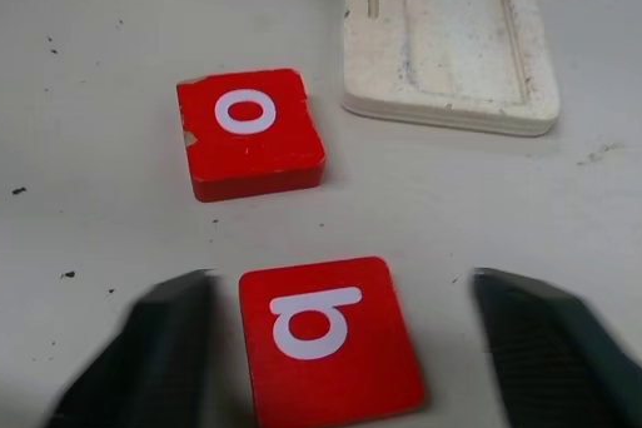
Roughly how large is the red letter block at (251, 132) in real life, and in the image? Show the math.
Actual size ≈ 2.9 cm
Edge pixels: (186, 142), (312, 124)
Size in pixels = sqrt((312 - 186)^2 + (142 - 124)^2) = 127 px
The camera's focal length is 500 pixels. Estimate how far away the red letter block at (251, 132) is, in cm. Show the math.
Depth = focal length * actual size / size in pixels = 500 * 2.9 / 127 = 11.4 cm
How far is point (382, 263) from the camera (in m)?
0.10
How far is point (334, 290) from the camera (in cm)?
9.7
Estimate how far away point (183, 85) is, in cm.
11.7
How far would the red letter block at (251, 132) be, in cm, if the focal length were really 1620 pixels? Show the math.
Depth = focal length * actual size / size in pixels = 1620 * 2.9 / 127 = 37.0 cm
